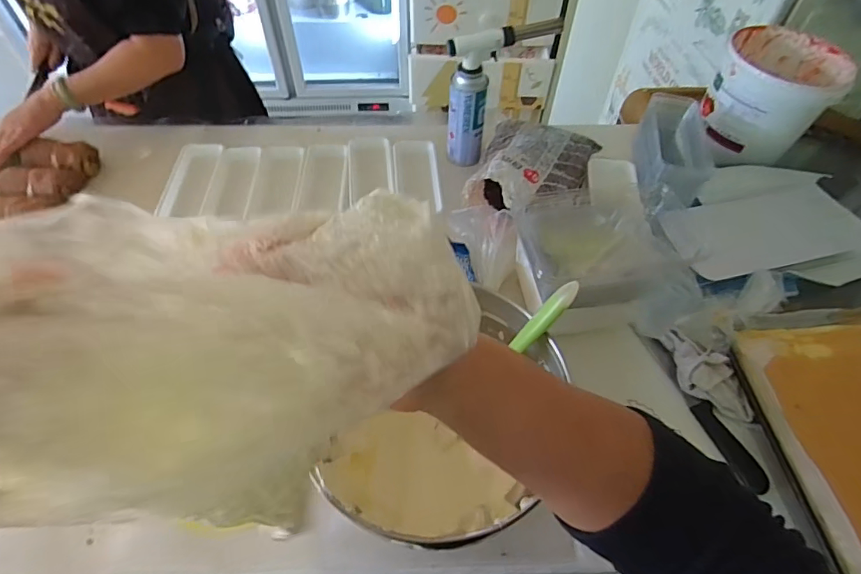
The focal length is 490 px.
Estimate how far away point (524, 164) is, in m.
0.77
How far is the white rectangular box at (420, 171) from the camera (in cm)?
91.0
